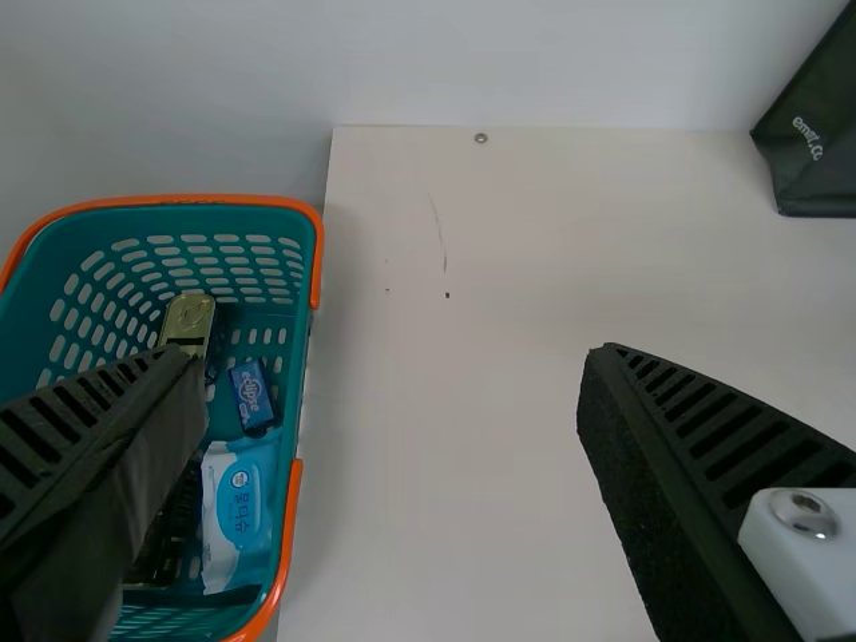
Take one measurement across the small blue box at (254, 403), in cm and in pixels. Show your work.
Physical size ≈ 8.2 cm
Opposite edges: (244, 365), (262, 434)
Size in pixels = √((262 − 244)² + (434 − 365)²) = 71 px
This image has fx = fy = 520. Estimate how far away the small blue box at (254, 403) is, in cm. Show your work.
Depth = focal length × physical size ÷ size in pixels = 520 × 8.2 ÷ 71 = 60.1 cm
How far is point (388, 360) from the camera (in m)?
0.471
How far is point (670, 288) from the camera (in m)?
0.507
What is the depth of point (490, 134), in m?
0.591
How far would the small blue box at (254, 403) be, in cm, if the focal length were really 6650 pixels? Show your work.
Depth = focal length × physical size ÷ size in pixels = 6650 × 8.2 ÷ 71 = 768.0 cm
